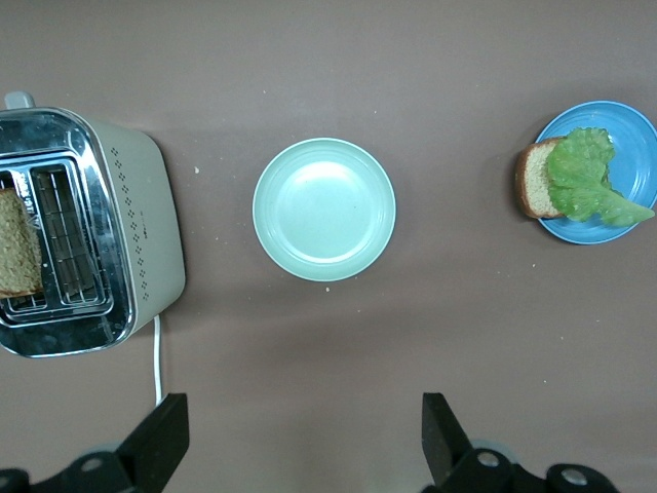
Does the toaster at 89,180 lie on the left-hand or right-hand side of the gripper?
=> left
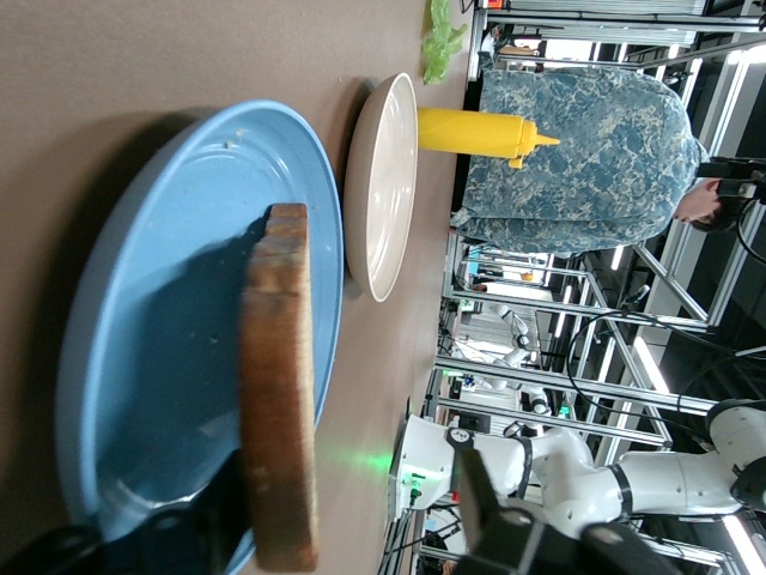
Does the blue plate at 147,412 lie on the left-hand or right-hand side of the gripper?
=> left
